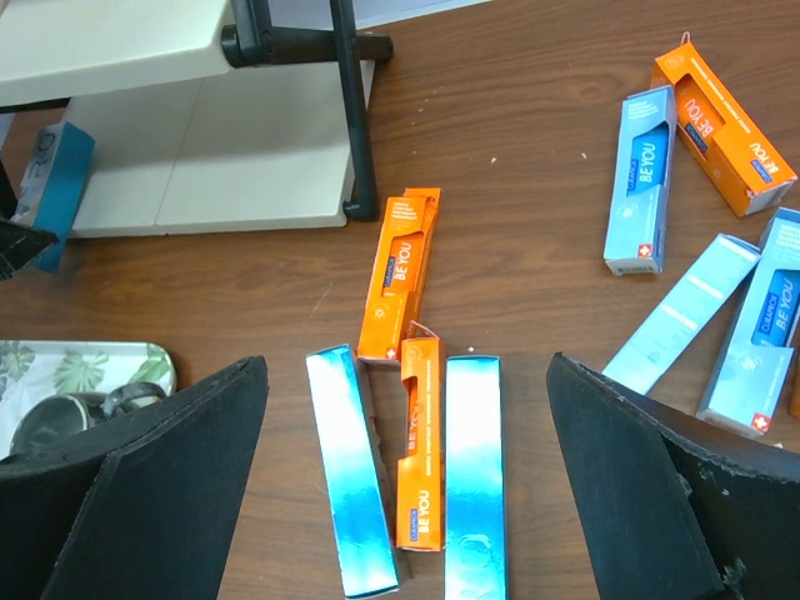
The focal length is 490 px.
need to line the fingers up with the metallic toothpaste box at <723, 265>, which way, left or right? Right
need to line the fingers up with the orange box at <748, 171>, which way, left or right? Right
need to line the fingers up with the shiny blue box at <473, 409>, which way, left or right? Right
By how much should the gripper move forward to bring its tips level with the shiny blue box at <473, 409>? 9.2 centimeters
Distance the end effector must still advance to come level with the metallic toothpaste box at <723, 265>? 17.1 centimeters
